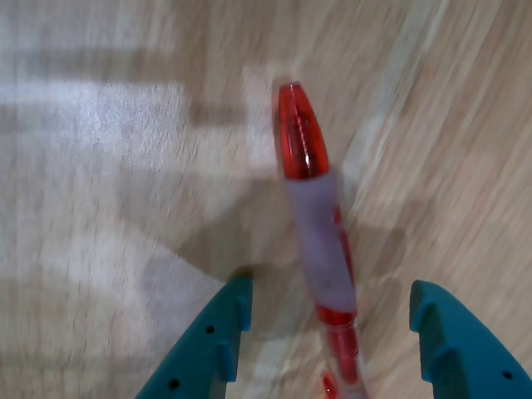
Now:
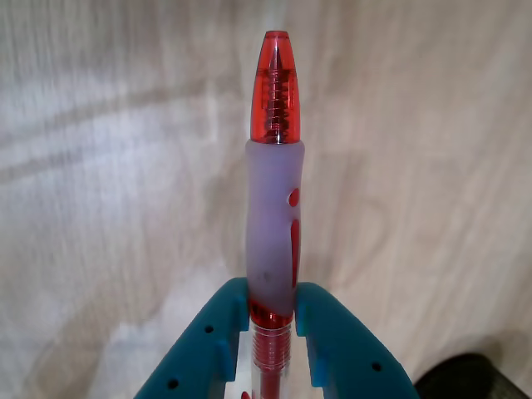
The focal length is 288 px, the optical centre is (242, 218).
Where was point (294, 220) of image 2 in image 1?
moved
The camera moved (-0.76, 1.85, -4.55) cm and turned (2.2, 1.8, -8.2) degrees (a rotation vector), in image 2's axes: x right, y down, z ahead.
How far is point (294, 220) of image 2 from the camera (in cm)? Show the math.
In image 1: it moved, so can't triangulate
Depth by eye ≈ 11.8 cm
